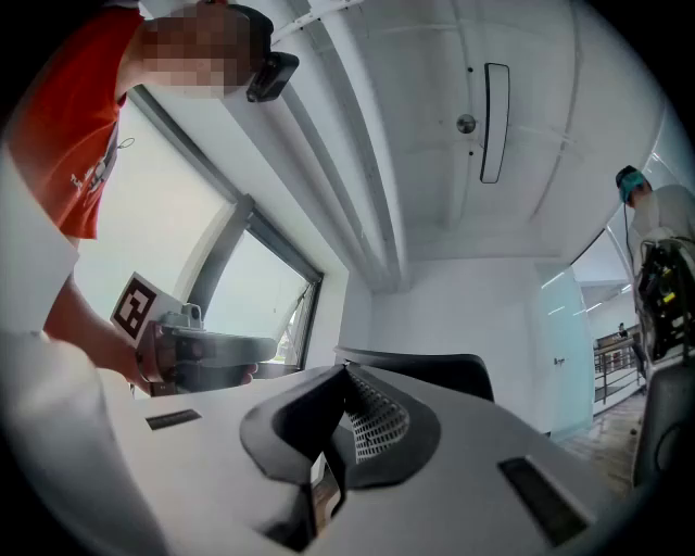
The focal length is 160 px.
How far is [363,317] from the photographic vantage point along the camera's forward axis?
6.694 ft

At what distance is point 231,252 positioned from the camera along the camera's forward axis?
79.1cm

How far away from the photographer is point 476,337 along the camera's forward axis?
1.84 metres

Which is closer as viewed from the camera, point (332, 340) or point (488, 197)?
point (332, 340)

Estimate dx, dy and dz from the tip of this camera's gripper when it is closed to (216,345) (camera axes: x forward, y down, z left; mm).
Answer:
(6, 5, 105)

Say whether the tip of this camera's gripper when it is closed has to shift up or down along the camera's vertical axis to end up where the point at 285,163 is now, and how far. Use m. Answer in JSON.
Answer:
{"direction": "up", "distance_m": 0.694}

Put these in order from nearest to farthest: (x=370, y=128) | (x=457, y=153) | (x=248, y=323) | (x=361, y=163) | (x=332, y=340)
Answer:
(x=370, y=128) < (x=361, y=163) < (x=248, y=323) < (x=332, y=340) < (x=457, y=153)

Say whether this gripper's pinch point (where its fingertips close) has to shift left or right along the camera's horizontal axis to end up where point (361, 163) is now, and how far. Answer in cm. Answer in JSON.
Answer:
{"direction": "right", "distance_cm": 8.8}

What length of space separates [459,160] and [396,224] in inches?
75.14

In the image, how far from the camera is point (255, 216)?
36.92 inches

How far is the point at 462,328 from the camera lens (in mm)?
1978

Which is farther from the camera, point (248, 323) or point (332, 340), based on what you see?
point (332, 340)

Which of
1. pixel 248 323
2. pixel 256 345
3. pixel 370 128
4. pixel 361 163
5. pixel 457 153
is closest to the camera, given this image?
pixel 256 345

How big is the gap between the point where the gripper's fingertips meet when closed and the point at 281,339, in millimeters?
1472

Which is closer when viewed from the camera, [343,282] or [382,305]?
[343,282]

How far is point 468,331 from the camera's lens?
192.2 centimetres

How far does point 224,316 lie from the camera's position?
2.908 feet

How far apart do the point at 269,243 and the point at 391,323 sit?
1.99 meters

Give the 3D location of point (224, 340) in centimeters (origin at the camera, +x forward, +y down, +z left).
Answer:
(11.8, 5.4, 10.7)

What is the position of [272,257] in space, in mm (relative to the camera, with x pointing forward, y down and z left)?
(1230, -157, 601)

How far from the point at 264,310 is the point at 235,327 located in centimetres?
27.1

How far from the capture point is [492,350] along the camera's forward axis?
1675mm

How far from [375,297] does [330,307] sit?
133.0cm

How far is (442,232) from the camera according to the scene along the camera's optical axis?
9.412ft

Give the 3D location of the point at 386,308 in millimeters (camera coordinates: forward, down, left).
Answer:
(2517, 492, -602)

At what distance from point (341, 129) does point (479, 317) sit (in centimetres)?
264.6

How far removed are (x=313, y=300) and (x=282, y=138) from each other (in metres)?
1.32
